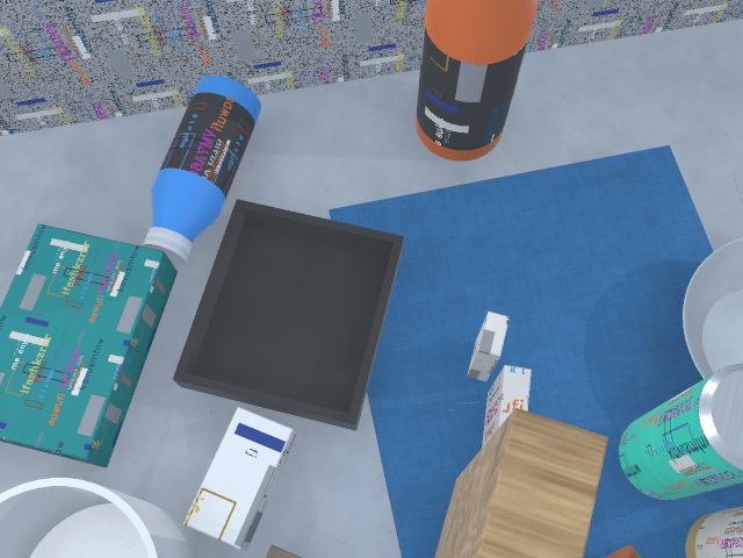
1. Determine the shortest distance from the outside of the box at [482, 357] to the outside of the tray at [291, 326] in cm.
6.2
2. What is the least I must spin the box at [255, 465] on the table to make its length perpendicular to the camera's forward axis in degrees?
68
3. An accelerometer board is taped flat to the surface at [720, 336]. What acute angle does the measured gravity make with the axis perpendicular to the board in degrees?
0
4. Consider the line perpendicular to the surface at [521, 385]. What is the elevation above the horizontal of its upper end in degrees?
90
